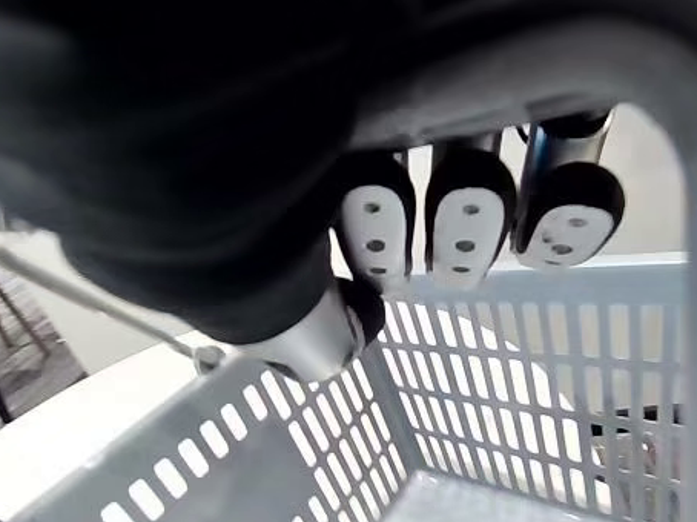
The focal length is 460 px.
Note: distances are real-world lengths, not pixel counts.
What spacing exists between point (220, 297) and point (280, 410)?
0.198m

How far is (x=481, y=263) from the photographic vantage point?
0.099 meters

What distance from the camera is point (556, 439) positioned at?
25.7 cm

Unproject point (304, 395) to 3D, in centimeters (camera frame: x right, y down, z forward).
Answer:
(-2.5, 7.9, 26.7)

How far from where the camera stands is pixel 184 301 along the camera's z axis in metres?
0.072

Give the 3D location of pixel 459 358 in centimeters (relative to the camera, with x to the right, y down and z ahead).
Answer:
(6.9, 6.0, 27.8)

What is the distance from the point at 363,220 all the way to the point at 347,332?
2.7cm

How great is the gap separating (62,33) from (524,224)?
8.4 centimetres

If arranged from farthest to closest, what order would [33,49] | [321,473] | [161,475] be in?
[321,473] → [161,475] → [33,49]

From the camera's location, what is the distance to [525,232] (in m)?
0.099

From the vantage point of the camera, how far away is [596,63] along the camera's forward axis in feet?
0.164

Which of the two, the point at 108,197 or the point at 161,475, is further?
the point at 161,475

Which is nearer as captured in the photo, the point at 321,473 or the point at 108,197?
the point at 108,197

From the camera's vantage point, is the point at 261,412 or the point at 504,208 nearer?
the point at 504,208

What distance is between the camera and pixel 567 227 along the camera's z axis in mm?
95

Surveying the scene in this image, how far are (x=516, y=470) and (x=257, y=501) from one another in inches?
6.51

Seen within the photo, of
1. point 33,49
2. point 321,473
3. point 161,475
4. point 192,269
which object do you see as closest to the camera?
point 33,49

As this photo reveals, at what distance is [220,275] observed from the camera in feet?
0.230

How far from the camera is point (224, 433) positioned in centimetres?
22.5

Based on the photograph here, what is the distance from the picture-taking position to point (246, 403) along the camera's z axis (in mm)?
237

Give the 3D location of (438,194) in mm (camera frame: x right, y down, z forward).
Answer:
(17, -12, 88)

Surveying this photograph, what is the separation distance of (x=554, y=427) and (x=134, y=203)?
265 millimetres

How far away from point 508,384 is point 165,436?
0.599 feet
